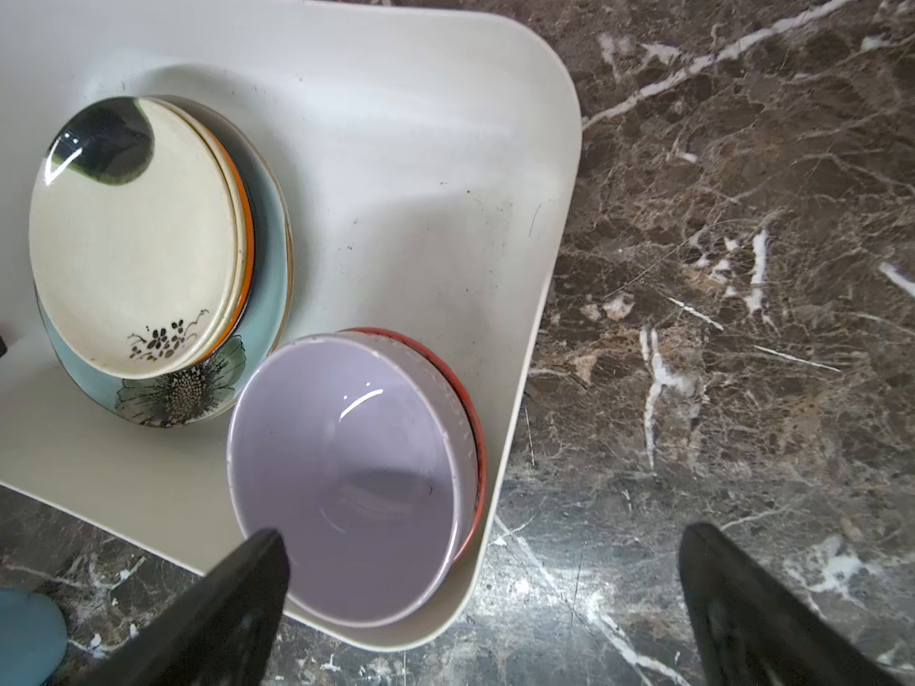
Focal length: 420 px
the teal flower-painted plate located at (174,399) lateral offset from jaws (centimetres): left 18.8
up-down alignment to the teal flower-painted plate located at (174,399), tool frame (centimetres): down 7.2
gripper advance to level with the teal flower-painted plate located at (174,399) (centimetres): 14.5
